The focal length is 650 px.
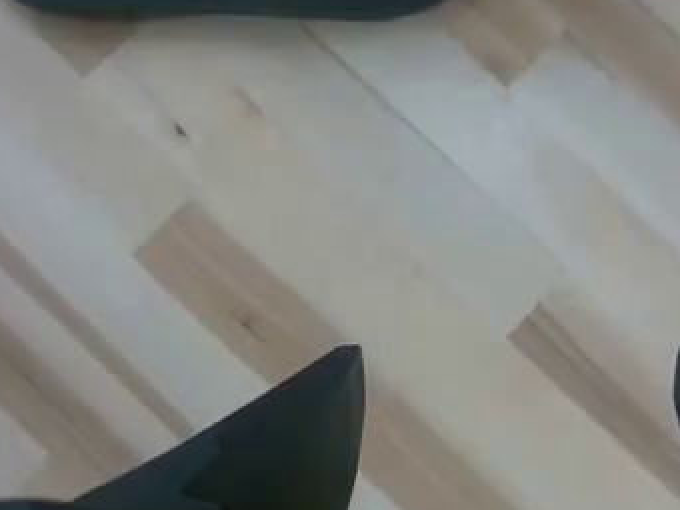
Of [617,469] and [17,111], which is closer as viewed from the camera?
[617,469]

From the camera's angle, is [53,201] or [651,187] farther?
[53,201]

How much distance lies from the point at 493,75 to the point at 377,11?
6.2 centimetres

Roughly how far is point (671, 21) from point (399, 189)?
0.521 ft

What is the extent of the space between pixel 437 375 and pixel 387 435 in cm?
3.5

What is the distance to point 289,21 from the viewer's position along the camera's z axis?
0.319 m

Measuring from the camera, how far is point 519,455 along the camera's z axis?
0.289m

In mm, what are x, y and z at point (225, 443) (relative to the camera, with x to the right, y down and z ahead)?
(-12, 20, 74)

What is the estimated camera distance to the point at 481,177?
0.301 metres

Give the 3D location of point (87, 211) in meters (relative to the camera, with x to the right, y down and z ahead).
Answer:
(-0.113, -0.020, 0.323)

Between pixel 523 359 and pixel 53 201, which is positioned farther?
pixel 53 201

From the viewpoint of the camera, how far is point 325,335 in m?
0.304

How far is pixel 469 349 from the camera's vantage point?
0.296m

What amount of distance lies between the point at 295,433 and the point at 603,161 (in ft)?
0.864

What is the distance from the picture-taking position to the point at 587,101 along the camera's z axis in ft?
0.977

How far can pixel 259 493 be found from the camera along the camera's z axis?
66mm

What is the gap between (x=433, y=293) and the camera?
0.983 ft

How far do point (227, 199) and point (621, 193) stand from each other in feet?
0.610

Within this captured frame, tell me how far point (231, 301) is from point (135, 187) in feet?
0.227

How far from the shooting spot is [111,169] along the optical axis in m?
0.323

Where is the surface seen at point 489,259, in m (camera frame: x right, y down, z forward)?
(0.070, 0.002, 0.298)
